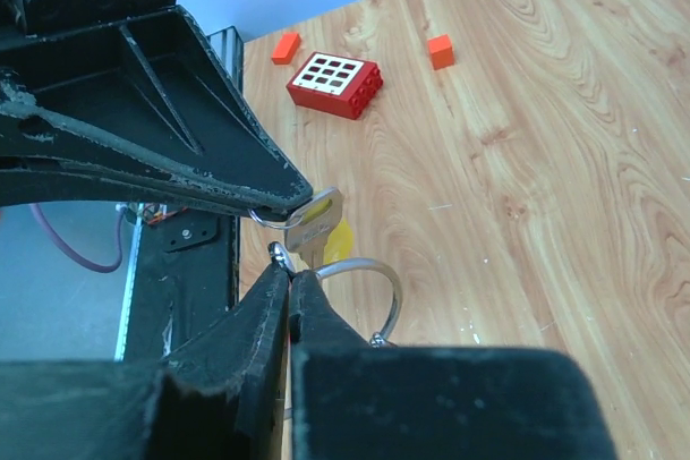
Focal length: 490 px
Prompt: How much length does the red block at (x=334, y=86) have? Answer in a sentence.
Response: It's about 10.5 centimetres long.

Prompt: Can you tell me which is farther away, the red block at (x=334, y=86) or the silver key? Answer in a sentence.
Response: The red block is farther.

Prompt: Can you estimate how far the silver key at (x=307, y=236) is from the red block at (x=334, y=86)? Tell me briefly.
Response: Close to 42.9 centimetres.

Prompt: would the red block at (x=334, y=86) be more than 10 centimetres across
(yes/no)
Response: no

